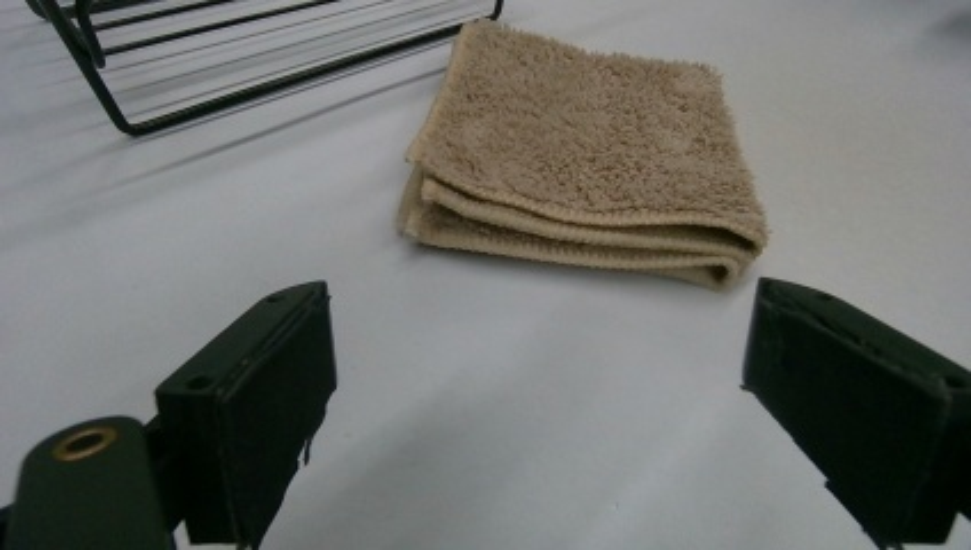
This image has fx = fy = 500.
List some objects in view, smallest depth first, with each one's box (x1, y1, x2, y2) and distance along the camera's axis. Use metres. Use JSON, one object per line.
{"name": "beige folded towel", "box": [398, 21, 767, 289], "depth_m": 0.190}
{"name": "black wire rack", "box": [25, 0, 504, 135], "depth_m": 0.224}

